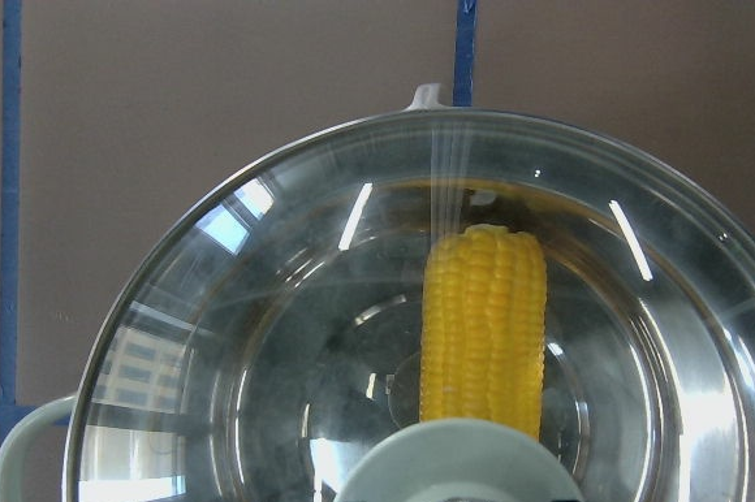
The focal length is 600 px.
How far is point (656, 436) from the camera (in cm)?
24.8
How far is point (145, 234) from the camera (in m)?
0.321
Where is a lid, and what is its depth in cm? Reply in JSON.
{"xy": [255, 358], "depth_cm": 24.8}
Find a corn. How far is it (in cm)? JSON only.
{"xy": [483, 306], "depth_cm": 22.4}
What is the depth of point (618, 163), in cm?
18.2
